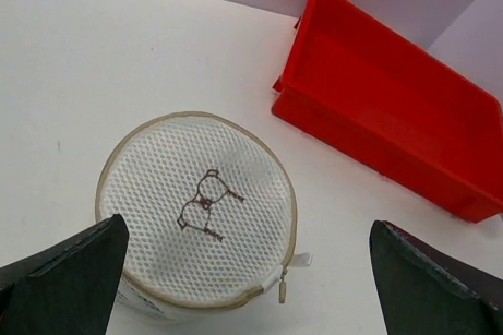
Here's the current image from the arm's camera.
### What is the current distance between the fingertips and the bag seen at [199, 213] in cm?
I estimate 18.9 cm.

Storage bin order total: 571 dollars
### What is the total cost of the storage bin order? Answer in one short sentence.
The order costs 571 dollars.

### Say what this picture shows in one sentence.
A round white mesh item with a zip and beige edging sits on a white surface with what look like small keys on rings on top, near a red plastic bin, with two dark gripper fingers in the foreground.

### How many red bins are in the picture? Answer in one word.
One

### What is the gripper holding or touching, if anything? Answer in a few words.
Nothing, it's empty.

